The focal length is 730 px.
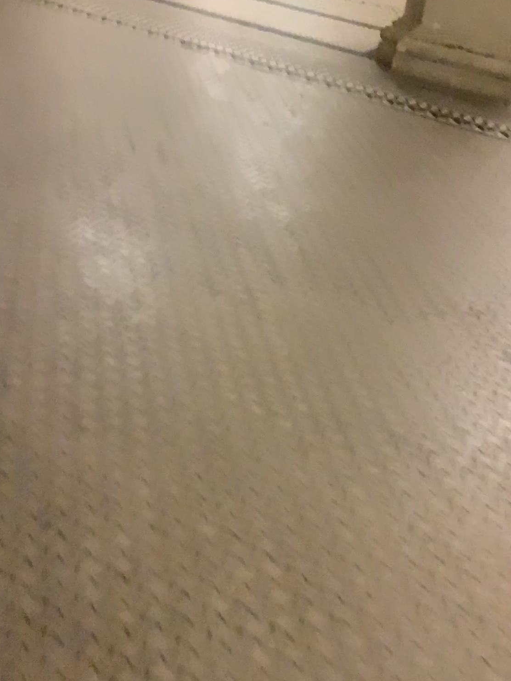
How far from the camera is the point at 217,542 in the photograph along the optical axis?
1.46 meters

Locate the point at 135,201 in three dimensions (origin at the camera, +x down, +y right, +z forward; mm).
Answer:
(-497, -429, 2615)

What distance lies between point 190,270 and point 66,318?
44 centimetres

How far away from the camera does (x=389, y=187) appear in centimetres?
293

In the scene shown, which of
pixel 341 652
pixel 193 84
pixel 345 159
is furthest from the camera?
pixel 193 84

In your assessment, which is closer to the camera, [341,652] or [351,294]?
[341,652]

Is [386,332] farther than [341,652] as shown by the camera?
Yes

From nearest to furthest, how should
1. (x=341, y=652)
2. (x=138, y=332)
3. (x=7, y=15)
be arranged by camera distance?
1. (x=341, y=652)
2. (x=138, y=332)
3. (x=7, y=15)

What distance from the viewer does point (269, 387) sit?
185cm

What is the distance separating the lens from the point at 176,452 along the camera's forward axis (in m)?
1.64

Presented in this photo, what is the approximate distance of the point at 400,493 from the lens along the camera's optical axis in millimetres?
1591

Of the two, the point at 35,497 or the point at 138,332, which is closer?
the point at 35,497

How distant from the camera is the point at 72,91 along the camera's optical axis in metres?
3.49

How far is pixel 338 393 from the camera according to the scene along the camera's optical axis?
6.06ft

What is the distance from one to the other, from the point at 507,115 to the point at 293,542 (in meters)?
3.14

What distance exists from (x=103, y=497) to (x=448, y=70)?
11.0 ft

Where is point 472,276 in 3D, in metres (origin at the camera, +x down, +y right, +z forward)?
(-0.21, 0.72, 2.39)

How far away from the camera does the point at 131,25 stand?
178 inches

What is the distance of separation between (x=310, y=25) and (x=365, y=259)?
10.3ft

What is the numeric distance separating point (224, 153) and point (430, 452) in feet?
5.89

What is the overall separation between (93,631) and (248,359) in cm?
83

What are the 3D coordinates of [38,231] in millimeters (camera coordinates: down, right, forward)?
(-349, -697, 2376)

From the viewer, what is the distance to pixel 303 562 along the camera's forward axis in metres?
1.43
